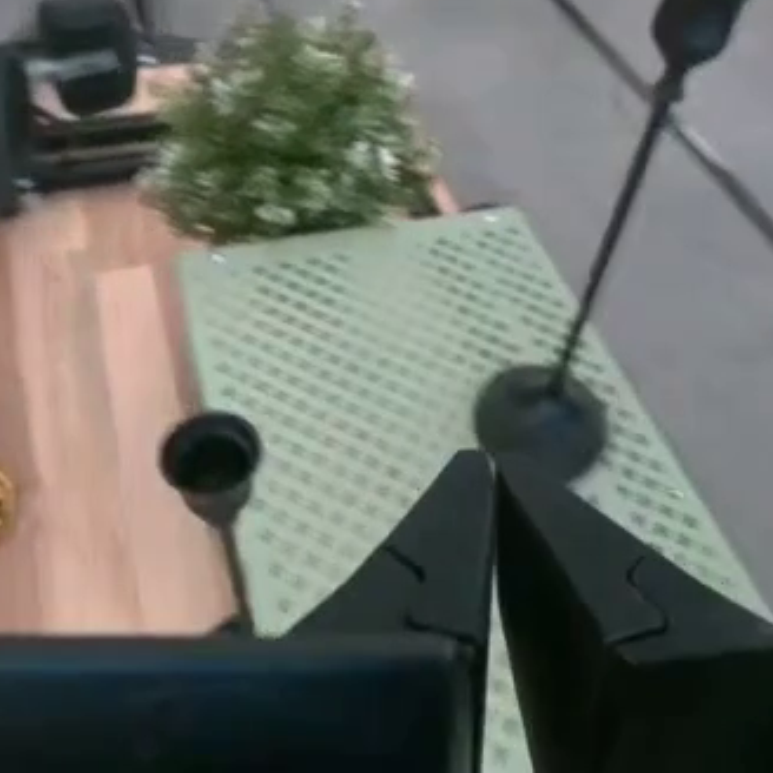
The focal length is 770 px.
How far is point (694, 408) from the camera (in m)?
1.672
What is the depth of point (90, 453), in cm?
49.8
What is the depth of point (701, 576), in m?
0.346
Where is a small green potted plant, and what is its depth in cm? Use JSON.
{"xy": [295, 156], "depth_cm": 45.8}
